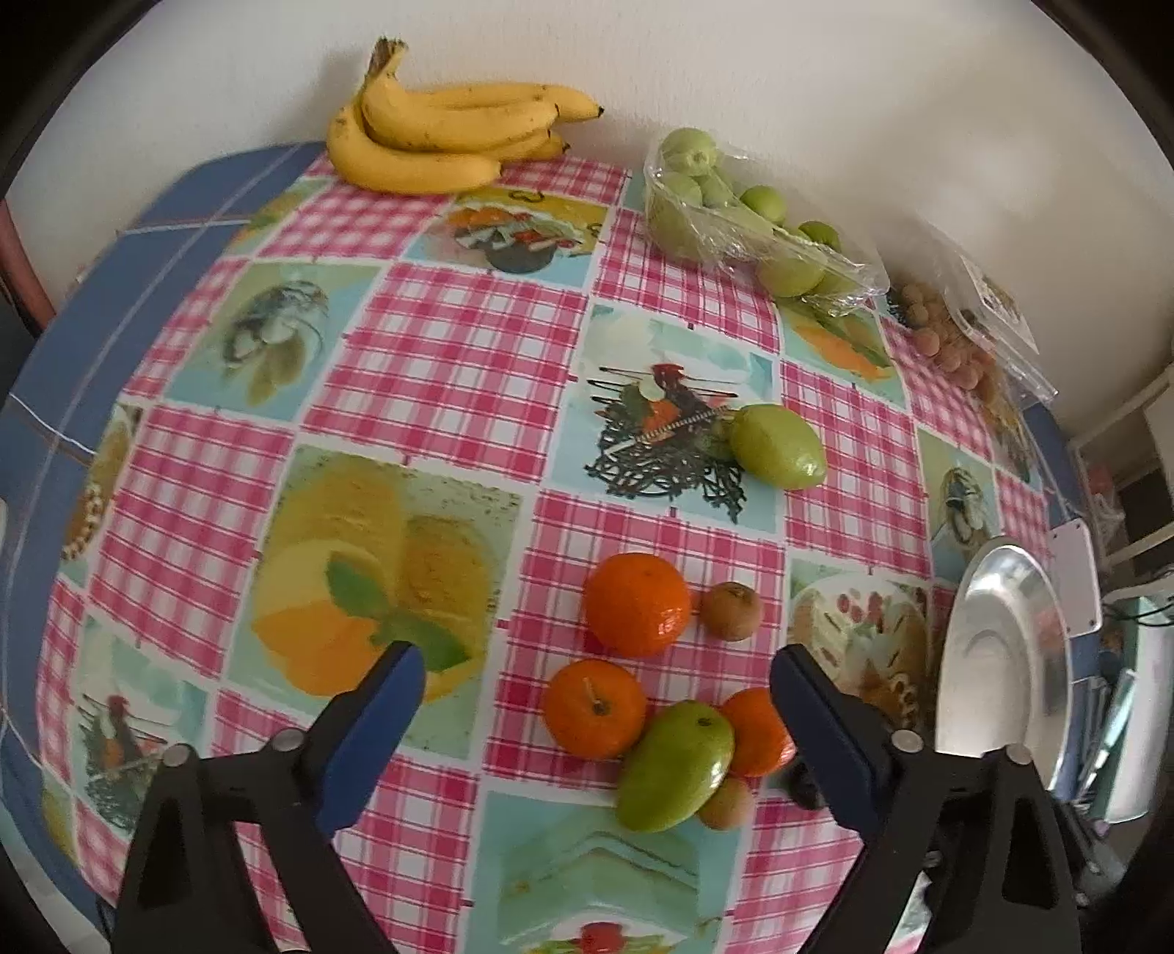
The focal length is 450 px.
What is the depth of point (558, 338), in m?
0.23
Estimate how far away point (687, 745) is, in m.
0.14
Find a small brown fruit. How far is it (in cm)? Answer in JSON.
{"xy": [731, 607], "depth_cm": 17.5}
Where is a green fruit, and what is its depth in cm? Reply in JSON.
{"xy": [679, 763], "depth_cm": 13.9}
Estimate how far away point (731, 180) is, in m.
0.28
